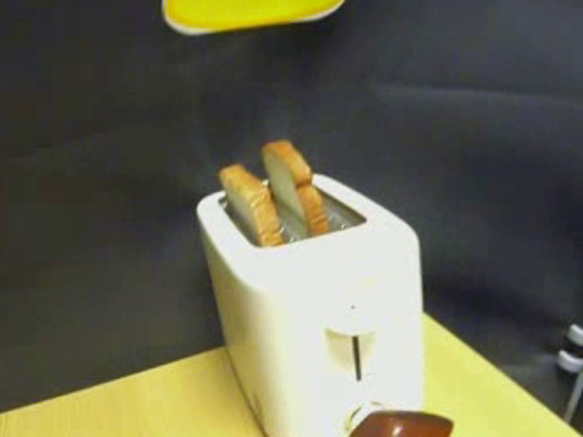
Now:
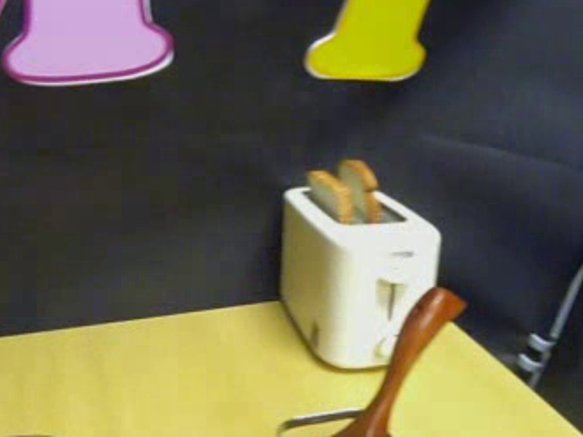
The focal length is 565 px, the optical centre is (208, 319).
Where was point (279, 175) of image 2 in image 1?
[186, 179]
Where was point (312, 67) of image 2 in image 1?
[178, 21]
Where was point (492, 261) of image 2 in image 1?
[504, 248]
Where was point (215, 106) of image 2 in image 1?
[51, 107]
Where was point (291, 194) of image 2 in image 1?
[204, 206]
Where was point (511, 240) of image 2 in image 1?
[527, 213]
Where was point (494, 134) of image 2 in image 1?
[475, 72]
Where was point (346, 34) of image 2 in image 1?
out of view
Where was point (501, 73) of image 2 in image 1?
out of view
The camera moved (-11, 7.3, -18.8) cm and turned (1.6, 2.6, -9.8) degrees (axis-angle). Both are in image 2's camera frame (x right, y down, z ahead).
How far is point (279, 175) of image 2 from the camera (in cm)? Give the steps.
In image 1: (186, 179)
Lens distortion: too large to triangulate
Estimated depth ≈ 63.0 cm
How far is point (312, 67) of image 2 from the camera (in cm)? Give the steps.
In image 1: (178, 21)
Lens distortion: too large to triangulate
Estimated depth ≈ 53.8 cm
